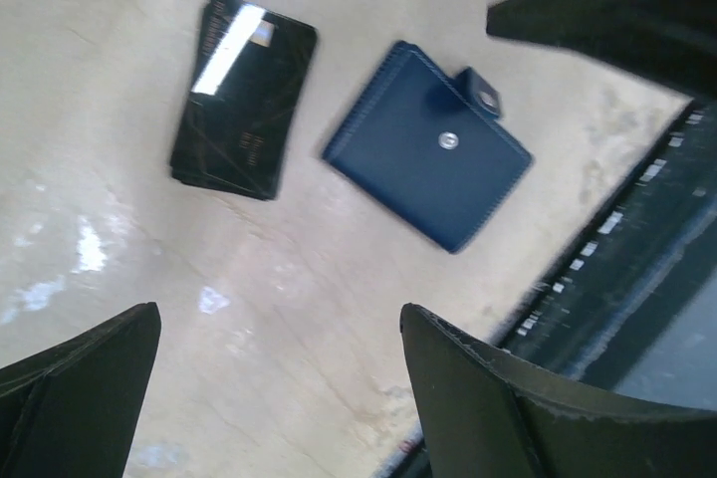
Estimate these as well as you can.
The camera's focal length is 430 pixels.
Query: Find the depth of the black card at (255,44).
Result: Roughly 20.6 cm.
Query: how much left or right till im lined up with the black card
Result: Left by 1.4 cm.
